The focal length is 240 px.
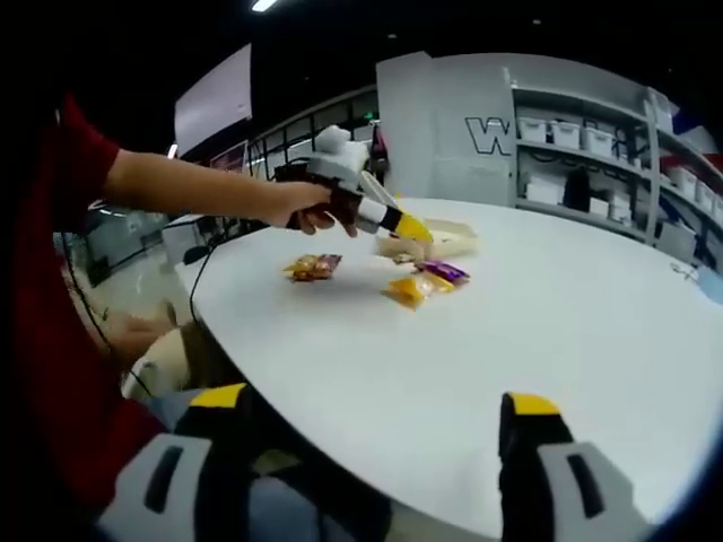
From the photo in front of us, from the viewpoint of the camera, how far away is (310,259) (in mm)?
397

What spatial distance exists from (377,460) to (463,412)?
69mm

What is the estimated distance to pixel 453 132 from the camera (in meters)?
2.112

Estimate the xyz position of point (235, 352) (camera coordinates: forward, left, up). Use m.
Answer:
(0.213, 0.143, -0.074)

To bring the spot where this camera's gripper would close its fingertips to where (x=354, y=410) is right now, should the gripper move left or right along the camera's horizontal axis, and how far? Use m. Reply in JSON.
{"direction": "left", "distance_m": 0.024}

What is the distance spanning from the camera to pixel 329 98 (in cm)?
286.8

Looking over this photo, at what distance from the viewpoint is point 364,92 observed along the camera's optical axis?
8.572 feet

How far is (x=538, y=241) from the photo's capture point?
0.492 meters

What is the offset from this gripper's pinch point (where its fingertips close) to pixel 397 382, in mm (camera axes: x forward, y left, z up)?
(48, -9, -24)

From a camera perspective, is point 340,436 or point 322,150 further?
point 322,150

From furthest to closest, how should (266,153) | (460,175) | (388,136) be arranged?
1. (266,153)
2. (388,136)
3. (460,175)

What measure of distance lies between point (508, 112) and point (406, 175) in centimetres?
147.1

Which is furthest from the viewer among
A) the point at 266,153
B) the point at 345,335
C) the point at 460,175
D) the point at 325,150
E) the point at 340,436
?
the point at 266,153

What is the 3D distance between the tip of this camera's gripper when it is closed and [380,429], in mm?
45

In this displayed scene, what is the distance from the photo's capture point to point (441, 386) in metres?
0.167

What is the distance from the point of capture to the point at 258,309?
0.952 ft

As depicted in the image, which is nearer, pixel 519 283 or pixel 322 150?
pixel 322 150

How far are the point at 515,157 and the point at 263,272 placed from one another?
2.049m

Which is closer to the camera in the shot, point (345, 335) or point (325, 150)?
point (345, 335)

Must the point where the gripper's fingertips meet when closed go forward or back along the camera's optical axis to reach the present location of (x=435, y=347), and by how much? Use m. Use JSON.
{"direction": "forward", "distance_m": 0.081}

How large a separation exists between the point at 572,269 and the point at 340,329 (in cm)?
43.3

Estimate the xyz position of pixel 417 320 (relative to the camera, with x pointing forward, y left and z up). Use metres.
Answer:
(0.251, -0.050, -0.040)

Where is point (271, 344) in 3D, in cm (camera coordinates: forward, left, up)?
(22.5, 10.3, -6.4)

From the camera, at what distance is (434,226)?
542mm

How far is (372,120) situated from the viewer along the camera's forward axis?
9.419ft

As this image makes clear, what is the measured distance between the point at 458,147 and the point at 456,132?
176 millimetres

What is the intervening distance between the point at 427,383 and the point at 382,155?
2706 mm
